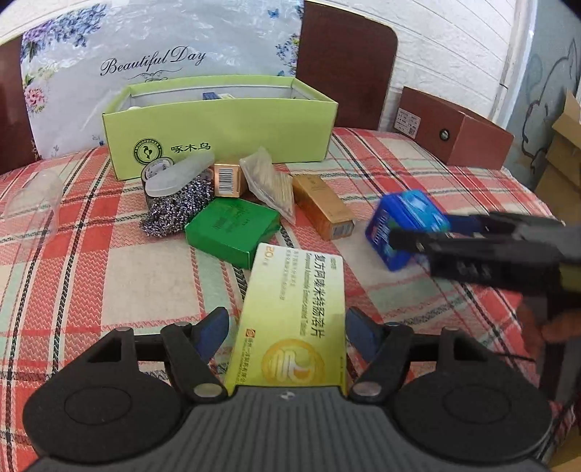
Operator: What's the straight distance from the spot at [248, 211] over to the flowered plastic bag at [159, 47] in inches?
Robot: About 12.7 inches.
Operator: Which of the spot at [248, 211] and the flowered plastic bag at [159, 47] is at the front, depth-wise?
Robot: The spot at [248, 211].
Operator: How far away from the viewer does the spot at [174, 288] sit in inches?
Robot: About 7.4 inches.
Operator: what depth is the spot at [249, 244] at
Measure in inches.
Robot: About 8.0 inches.
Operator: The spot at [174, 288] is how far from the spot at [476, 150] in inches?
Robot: About 23.4 inches.
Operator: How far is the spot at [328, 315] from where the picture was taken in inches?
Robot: About 5.8 inches.
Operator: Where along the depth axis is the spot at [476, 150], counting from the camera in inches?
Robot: About 17.4 inches.
